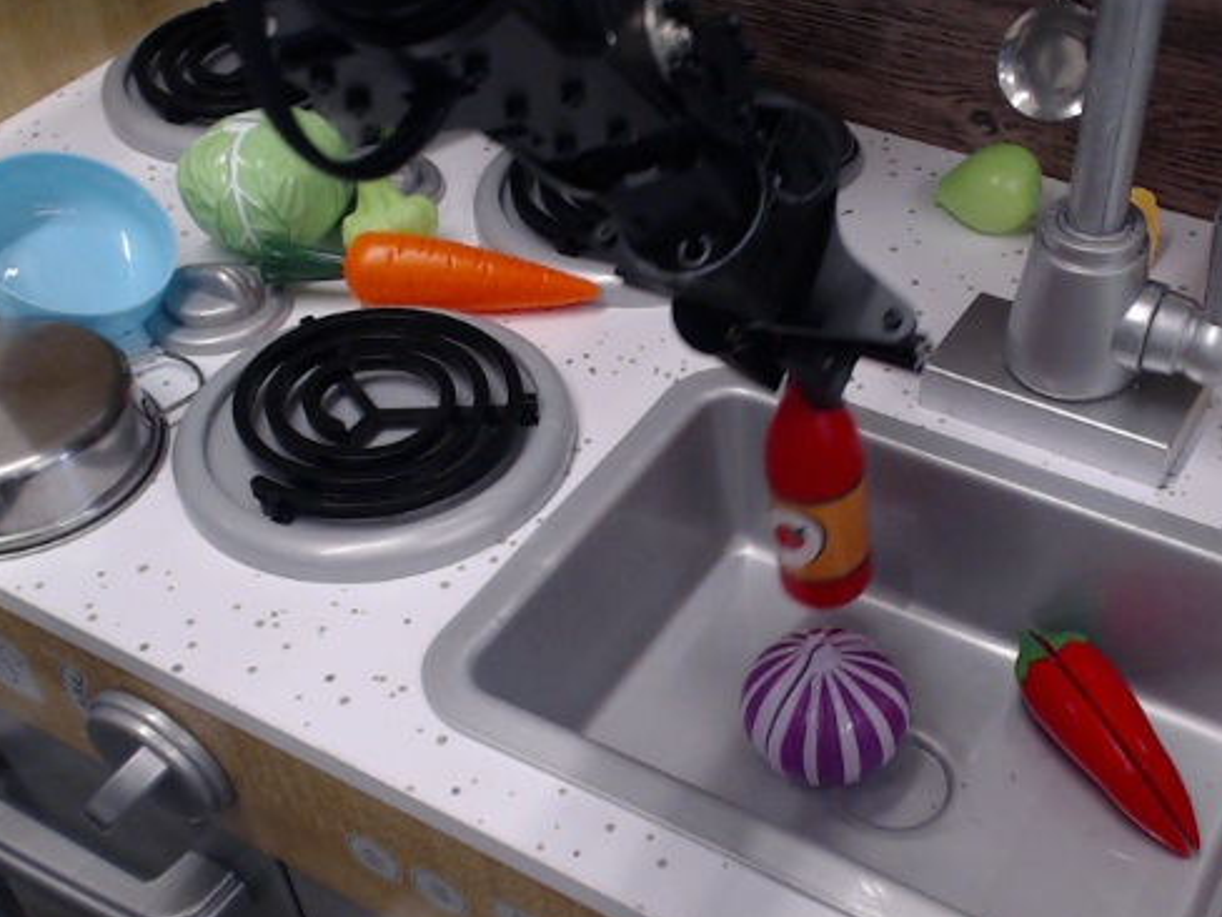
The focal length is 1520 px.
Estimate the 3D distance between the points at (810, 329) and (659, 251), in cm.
5.3
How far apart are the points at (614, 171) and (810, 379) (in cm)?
11.0
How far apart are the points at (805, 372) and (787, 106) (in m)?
0.080
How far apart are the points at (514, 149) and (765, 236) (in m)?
0.084
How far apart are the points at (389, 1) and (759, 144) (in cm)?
15.3
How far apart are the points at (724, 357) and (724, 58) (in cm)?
12.2
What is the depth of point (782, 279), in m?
0.413
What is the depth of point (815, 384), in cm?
44.6
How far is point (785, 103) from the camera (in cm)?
38.7
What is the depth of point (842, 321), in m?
0.411
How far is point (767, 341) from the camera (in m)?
0.481
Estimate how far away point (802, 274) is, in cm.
41.8
